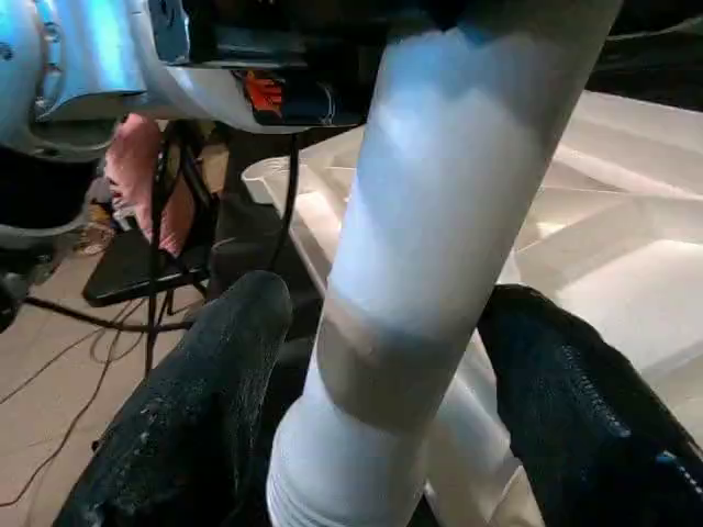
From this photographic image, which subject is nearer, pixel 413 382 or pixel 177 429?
pixel 177 429

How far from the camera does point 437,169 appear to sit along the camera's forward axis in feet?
0.245

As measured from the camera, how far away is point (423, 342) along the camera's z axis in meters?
0.088

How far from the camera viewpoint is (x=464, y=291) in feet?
0.274

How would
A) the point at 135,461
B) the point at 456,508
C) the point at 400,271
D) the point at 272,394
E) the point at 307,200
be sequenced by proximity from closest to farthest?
the point at 135,461, the point at 400,271, the point at 456,508, the point at 272,394, the point at 307,200

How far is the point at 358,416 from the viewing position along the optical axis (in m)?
0.098

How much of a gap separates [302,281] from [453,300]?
0.297m

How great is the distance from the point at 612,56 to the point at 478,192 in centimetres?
66.7

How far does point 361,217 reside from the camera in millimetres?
86

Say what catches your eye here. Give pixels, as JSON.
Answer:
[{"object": "ribbed tabletop", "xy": [614, 221]}]

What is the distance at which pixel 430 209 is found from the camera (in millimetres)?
77

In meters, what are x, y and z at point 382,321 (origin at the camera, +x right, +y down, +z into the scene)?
(0.007, 0.010, 0.087)

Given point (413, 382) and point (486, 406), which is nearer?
point (413, 382)

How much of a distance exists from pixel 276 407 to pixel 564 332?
0.231 m

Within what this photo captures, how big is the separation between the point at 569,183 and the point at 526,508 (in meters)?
0.275

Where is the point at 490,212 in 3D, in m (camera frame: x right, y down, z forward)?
(0.025, -0.011, 0.077)

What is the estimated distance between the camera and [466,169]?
7.5 centimetres

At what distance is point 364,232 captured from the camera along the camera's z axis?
3.37 inches
